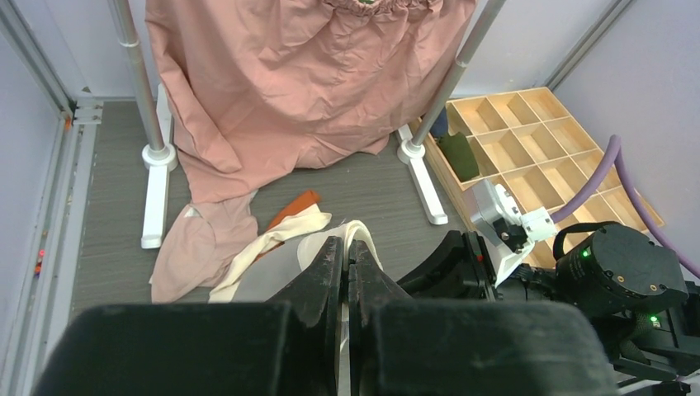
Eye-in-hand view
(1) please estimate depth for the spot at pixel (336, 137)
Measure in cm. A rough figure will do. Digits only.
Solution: 64
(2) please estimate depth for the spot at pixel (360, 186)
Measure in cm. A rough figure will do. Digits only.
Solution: 73
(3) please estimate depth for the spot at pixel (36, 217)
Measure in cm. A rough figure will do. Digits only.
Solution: 58
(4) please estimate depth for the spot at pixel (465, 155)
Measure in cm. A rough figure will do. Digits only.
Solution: 76
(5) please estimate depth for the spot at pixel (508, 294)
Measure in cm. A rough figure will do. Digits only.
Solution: 30
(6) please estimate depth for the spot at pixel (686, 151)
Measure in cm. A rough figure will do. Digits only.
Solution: 74
